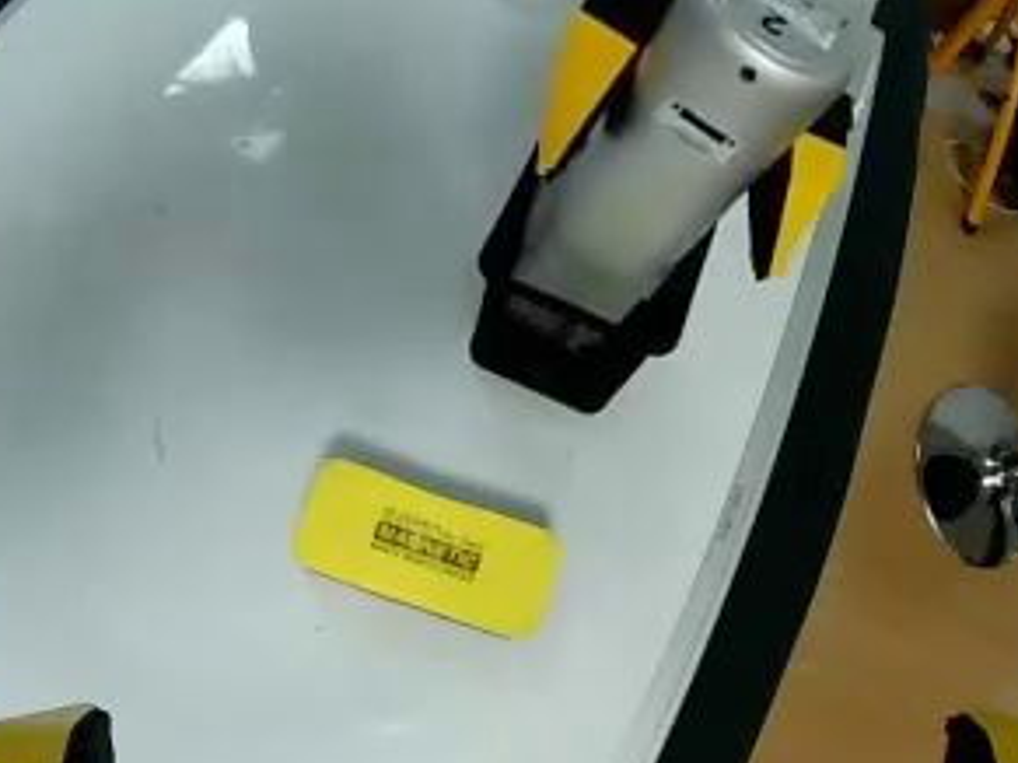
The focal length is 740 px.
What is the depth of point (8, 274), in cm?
32.8
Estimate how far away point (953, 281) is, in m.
1.45
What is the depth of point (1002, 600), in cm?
125.0
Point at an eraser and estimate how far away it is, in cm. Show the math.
Pixel: (425, 547)
Opposite edges: (305, 506), (552, 592)
Apparent span = sqrt((552 - 305)^2 + (592 - 506)^2) = 262 px
Physical span ≈ 11.1 cm
Depth = focal length * physical span / apparent span = 740 * 11.1 / 262 = 31.4 cm
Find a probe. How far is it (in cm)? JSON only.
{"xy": [722, 75], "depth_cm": 16.2}
